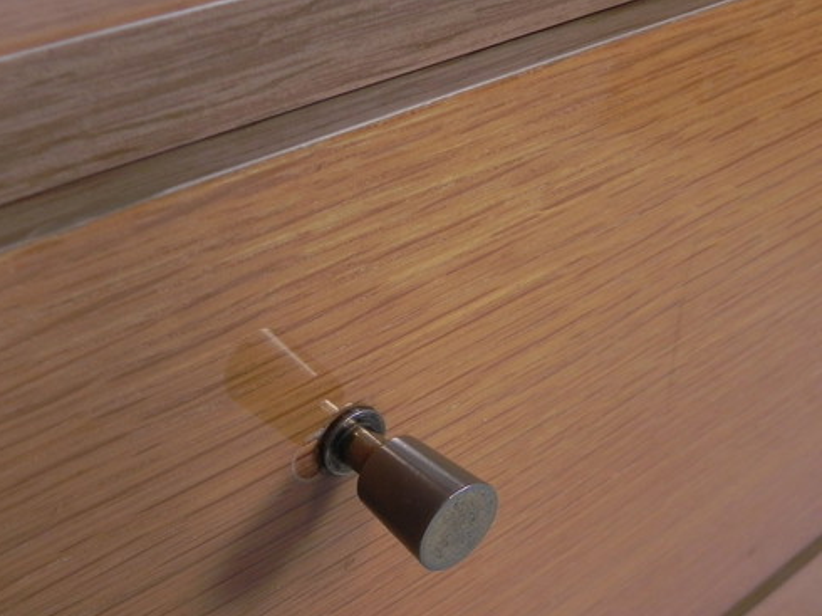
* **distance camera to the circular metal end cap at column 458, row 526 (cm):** 24
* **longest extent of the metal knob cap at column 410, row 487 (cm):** 3
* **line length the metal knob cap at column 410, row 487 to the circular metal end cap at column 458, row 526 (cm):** 1
